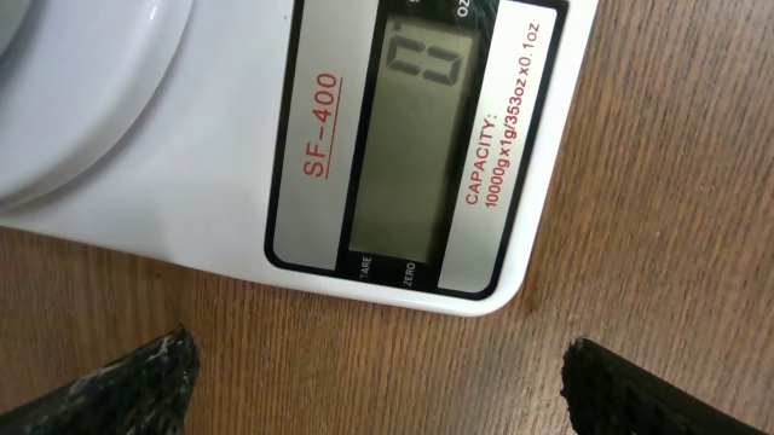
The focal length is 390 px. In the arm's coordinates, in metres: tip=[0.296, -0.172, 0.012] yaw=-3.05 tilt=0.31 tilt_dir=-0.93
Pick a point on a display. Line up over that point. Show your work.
Display: pixel (428, 48)
Spot straight below the gripper: (396, 318)
Error right in the picture ≈ 0.008 m
Error up in the picture ≈ 0.071 m
Picture right, in the arm's axes = (cos(yaw), sin(yaw)) = (cos(-3.05), sin(-3.05)) = (-0.996, -0.091)
Picture up, in the arm's axes = (-sin(yaw), cos(yaw)) = (0.091, -0.996)
Move = error right × picture right + error up × picture up = 0.008 × (-0.996, -0.091) + 0.071 × (0.091, -0.996) = (-0.002, -0.071) m
Goal = tip + move = (0.296, -0.172) + (-0.002, -0.071) = (0.294, -0.243) m
Length of the move = √((-0.002)² + (-0.071)²) = 0.071 m
Lined up before moving (within 0.02 m)? 0.071 ≥ 0.02, so no
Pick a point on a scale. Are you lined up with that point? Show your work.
Scale: pixel (302, 145)
Spot straight below the gripper: (396, 318)
Error right in the picture ≈ -0.018 m
Error up in the picture ≈ 0.051 m
Picture right, in the arm's axes = (cos(yaw), sin(yaw)) = (cos(-3.05), sin(-3.05)) = (-0.996, -0.091)
Picture up, in the arm's axes = (-sin(yaw), cos(yaw)) = (0.091, -0.996)
Move = error right × picture right + error up × picture up = -0.018 × (-0.996, -0.091) + 0.051 × (0.091, -0.996) = (0.023, -0.049) m
Goal = tip + move = (0.296, -0.172) + (0.023, -0.049) = (0.319, -0.221) m
Length of the move = √(0.023² + (-0.049)²) = 0.054 m
Lined up (within 0.02 m)? 0.054 ≥ 0.02, so no
